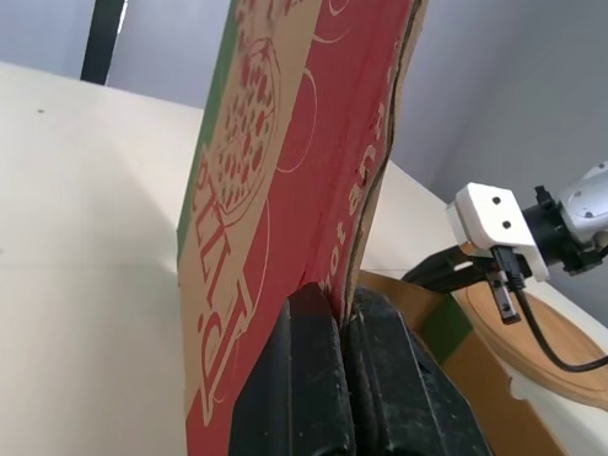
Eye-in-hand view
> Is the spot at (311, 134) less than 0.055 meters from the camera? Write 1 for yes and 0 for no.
0
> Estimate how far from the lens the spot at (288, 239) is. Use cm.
Around 12.7 centimeters
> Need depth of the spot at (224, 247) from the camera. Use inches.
Around 7.6 inches
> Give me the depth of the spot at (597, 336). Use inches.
Around 24.0 inches
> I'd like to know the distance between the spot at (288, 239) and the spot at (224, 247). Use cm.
Around 7.2 centimeters
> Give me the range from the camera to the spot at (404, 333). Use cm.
Around 7.3 centimeters
